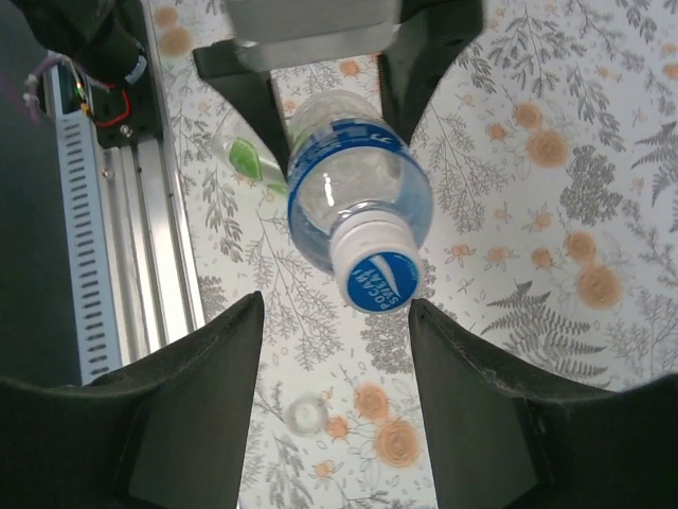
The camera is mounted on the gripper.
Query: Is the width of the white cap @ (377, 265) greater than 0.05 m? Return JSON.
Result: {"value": false}
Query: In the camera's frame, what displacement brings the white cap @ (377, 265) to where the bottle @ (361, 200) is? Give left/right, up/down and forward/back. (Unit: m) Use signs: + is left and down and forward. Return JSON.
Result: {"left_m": 0.004, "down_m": -0.024, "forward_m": 0.025}
